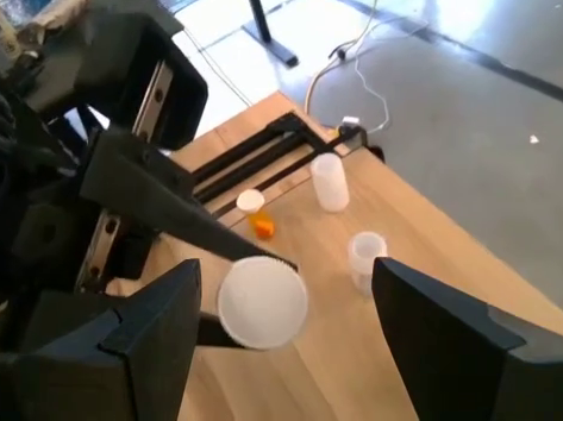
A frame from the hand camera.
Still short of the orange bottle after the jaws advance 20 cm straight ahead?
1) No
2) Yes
2) Yes
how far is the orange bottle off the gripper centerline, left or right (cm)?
1.7 cm to the left
